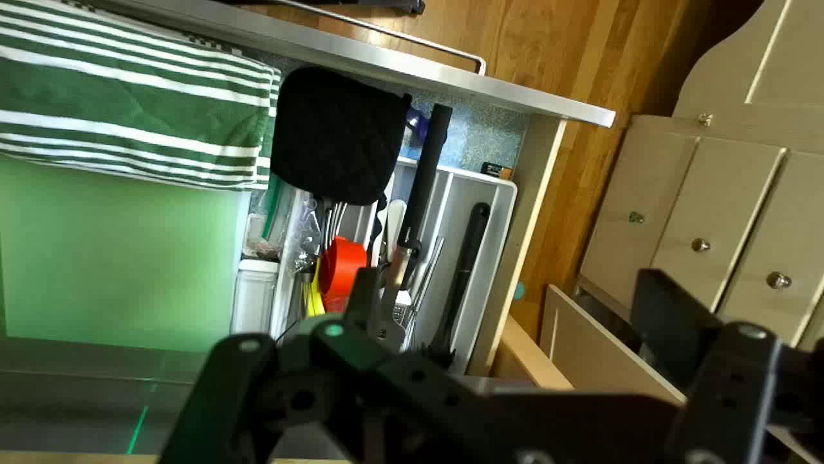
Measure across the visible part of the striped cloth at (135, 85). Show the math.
Physical size ≈ 18.1 cm
Opposite edges: (121, 176), (145, 24)
Apparent size = √((145 - 121)² + (176 - 24)²) = 154 px
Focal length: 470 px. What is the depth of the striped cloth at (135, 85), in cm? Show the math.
Depth = focal length · physical size / apparent size = 470 · 18.1 / 154 = 55.2 cm
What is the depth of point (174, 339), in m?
0.704
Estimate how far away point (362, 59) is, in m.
0.527
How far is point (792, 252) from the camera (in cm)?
85.0
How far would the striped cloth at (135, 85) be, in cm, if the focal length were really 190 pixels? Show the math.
Depth = focal length · physical size / apparent size = 190 · 18.1 / 154 = 22.3 cm
